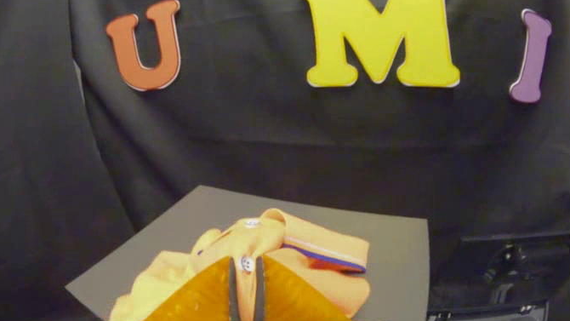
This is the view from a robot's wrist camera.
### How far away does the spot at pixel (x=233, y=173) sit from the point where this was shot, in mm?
Roughly 816 mm.

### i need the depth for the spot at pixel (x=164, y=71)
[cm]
Roughly 68.6 cm.

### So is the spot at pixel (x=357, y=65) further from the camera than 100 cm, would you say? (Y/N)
N.

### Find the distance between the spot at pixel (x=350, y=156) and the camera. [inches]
Roughly 26.8 in.

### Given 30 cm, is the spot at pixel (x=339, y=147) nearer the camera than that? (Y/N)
N.

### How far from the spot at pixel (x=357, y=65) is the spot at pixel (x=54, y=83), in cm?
Roughly 84.8 cm.

